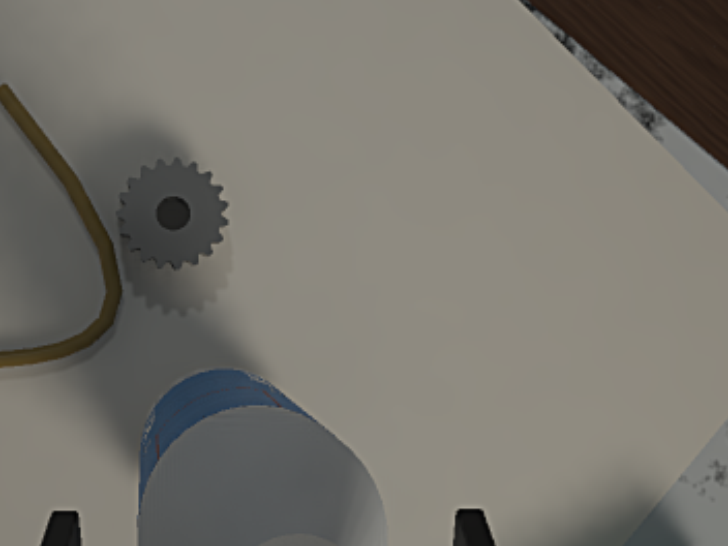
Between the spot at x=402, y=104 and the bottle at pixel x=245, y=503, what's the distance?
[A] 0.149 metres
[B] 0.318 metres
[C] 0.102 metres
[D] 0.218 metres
D
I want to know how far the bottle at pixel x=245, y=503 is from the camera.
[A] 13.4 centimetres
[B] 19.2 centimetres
B
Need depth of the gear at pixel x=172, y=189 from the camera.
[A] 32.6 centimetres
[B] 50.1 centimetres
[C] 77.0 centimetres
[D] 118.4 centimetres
A
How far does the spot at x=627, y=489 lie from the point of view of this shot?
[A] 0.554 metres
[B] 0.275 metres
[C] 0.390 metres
C
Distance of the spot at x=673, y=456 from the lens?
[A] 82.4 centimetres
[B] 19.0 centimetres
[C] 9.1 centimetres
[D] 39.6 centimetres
D
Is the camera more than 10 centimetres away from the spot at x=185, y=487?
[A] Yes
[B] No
A
